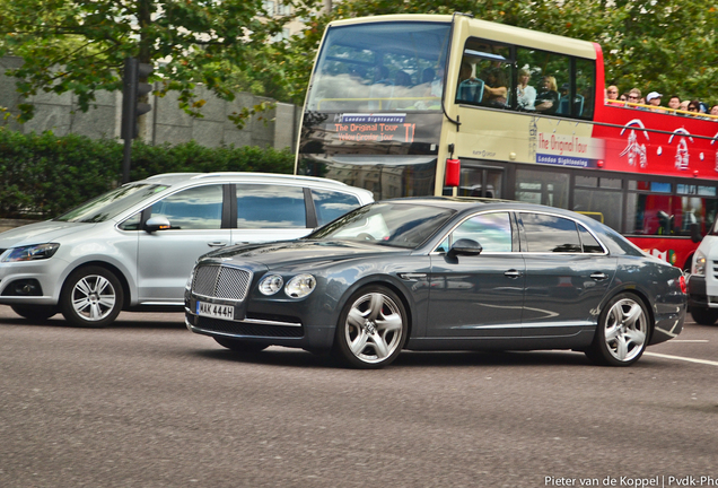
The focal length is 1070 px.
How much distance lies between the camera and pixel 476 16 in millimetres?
28062

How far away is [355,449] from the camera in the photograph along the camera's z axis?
5457mm

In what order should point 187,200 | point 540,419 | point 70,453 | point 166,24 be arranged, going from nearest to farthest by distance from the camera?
point 70,453, point 540,419, point 187,200, point 166,24

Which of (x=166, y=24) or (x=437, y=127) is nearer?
(x=437, y=127)

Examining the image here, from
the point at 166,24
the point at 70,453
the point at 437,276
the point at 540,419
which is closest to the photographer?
the point at 70,453

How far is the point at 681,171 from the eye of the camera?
20016mm

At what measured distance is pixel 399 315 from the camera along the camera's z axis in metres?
8.54

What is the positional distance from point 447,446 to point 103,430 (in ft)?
5.91

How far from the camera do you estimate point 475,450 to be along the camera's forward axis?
5.59 meters

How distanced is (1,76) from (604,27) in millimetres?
15325

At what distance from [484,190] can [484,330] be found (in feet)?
25.1

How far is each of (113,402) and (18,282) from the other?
482cm

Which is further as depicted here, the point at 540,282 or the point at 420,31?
the point at 420,31

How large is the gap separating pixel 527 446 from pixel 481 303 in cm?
330

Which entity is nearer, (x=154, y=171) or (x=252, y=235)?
(x=252, y=235)

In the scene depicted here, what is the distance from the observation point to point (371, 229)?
9328 mm

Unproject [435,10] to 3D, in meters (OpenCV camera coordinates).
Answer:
(2.02, -6.18, 28.41)

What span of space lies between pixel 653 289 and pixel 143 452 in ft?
20.3

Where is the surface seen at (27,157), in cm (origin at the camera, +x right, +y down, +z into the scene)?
(-611, -159, 1978)

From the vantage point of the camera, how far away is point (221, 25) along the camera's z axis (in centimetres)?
2092

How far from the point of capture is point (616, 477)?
5.11 metres

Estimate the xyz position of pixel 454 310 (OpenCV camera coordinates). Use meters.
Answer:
(0.79, 0.54, 8.84)

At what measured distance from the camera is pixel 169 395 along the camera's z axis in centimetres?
672
